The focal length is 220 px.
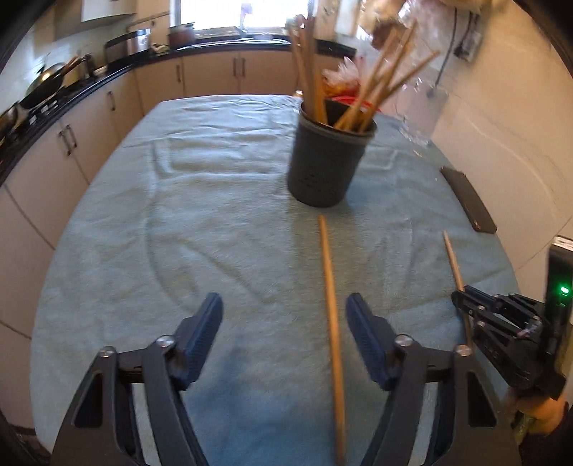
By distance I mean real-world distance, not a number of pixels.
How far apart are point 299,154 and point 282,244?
3.56 inches

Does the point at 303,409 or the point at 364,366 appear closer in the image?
the point at 303,409

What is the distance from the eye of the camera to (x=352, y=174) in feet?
0.71

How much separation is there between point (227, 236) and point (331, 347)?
0.14 metres

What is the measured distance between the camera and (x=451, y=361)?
61 millimetres

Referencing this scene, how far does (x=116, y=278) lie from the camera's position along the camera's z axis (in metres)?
0.16

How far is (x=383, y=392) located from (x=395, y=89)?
0.28 meters

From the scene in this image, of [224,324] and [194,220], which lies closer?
[224,324]

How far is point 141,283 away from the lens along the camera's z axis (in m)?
0.17

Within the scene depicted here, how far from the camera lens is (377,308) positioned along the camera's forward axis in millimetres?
181

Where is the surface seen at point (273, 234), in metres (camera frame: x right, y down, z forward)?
(-0.011, -0.004, 0.216)

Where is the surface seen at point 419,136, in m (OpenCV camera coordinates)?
(0.312, -0.236, 0.402)

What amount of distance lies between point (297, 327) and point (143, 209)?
208mm

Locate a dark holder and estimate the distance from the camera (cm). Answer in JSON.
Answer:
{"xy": [328, 165], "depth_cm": 19.6}

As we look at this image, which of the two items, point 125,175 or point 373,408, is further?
point 125,175

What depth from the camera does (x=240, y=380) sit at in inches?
5.35

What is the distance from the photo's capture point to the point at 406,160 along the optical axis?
13.60 inches

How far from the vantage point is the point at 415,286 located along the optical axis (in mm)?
197
